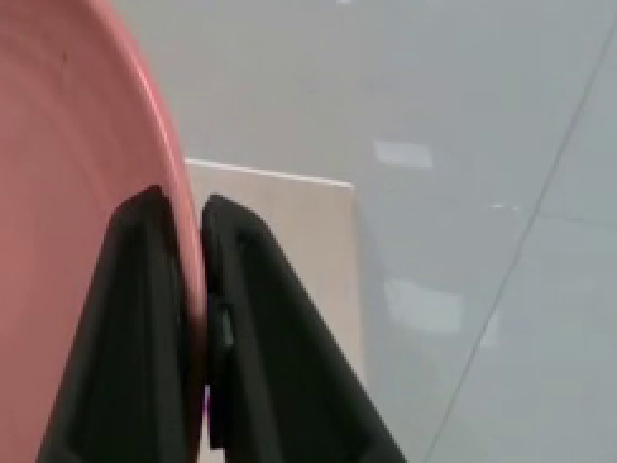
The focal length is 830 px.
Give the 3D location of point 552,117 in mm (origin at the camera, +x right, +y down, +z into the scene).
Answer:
(193, -93, 733)

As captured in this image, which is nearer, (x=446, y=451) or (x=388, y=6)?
(x=388, y=6)

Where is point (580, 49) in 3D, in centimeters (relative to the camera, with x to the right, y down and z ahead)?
(20.3, -14.0, 69.5)

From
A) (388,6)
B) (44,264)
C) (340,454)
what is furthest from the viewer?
(388,6)

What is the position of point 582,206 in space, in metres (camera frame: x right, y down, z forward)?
(0.234, -0.022, 0.794)

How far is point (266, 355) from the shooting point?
96 mm

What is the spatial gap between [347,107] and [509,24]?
0.463 ft

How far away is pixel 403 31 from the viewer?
0.69 metres

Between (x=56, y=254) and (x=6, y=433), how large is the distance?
34 millimetres

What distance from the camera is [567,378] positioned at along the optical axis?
3.039 feet

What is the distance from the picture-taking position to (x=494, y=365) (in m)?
0.92

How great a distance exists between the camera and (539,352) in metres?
0.91

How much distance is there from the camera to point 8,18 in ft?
0.47

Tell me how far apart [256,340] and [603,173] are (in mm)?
720

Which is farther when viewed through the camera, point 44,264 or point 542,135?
point 542,135

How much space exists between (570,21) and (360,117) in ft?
0.57

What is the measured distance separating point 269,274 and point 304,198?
2.117 feet

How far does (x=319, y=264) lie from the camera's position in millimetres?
675

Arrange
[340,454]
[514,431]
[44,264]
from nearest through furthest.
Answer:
[340,454] → [44,264] → [514,431]

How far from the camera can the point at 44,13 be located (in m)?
0.14

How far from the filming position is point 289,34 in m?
0.69

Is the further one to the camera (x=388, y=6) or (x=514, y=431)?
(x=514, y=431)

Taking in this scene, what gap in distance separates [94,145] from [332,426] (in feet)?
0.23
